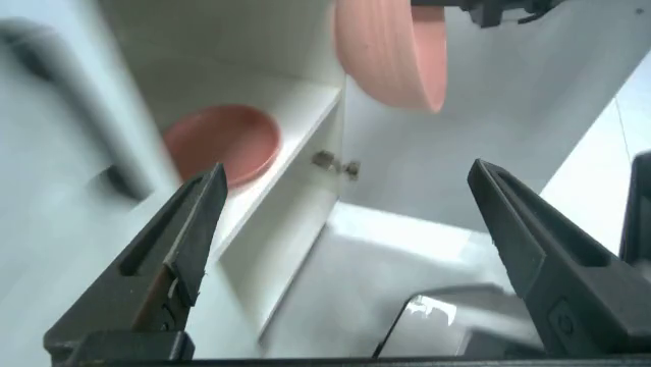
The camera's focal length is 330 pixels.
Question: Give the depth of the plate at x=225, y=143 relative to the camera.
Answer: about 46 cm

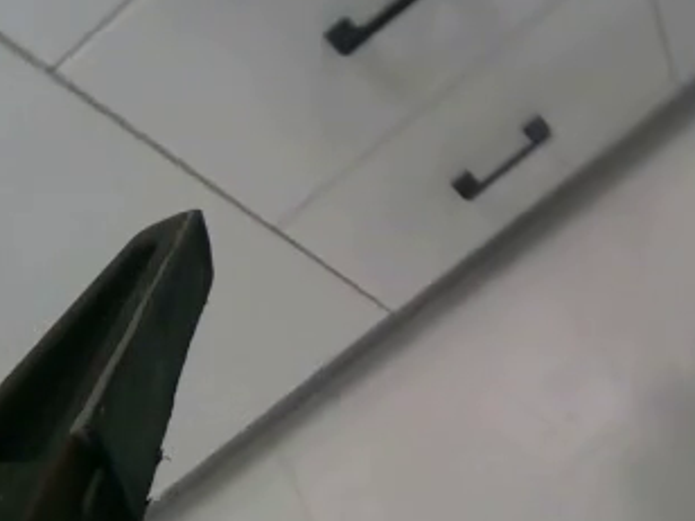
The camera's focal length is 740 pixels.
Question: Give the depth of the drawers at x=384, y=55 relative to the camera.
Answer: about 55 cm

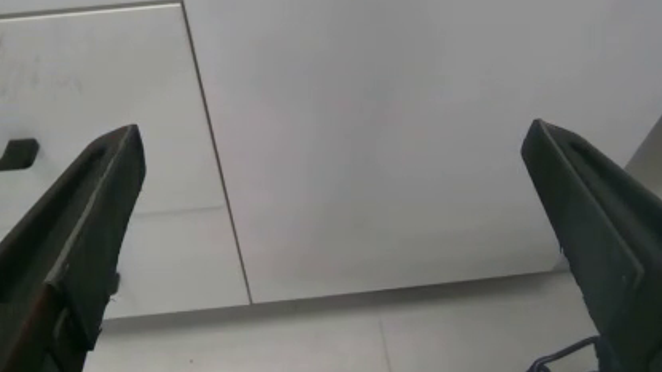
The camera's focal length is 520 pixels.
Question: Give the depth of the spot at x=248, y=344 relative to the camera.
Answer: about 74 cm

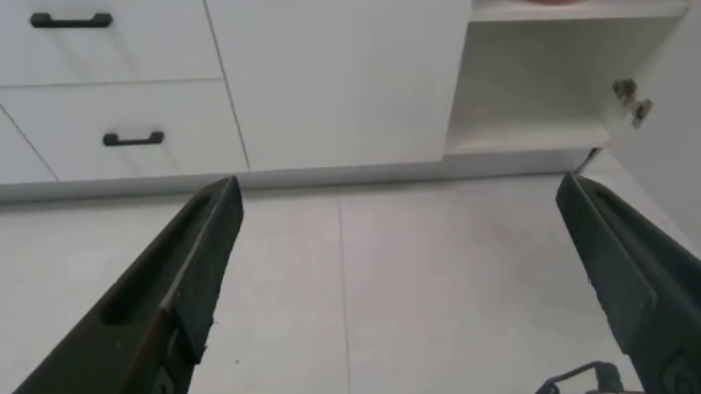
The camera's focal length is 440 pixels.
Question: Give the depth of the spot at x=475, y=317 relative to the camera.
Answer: about 79 cm

